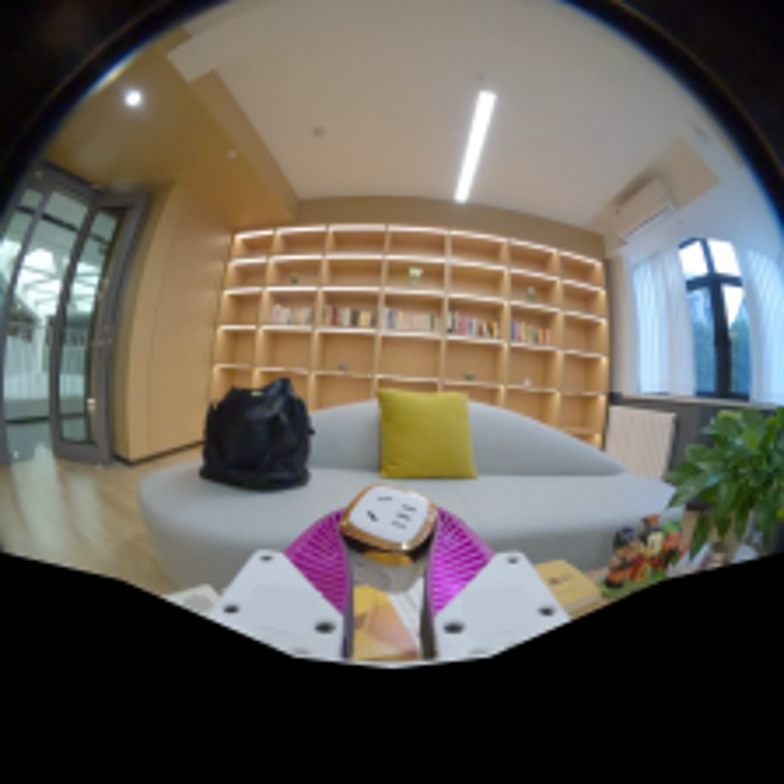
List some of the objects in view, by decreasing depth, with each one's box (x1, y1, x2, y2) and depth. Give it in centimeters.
wooden bookshelf: [210, 224, 609, 448], 270.8 cm
yellow pillow: [378, 388, 476, 480], 118.9 cm
gray sofa: [140, 399, 672, 592], 103.0 cm
black bag: [200, 378, 312, 490], 81.3 cm
book: [536, 560, 602, 612], 33.6 cm
colorful figurine: [606, 528, 637, 588], 32.8 cm
book: [354, 584, 420, 662], 28.9 cm

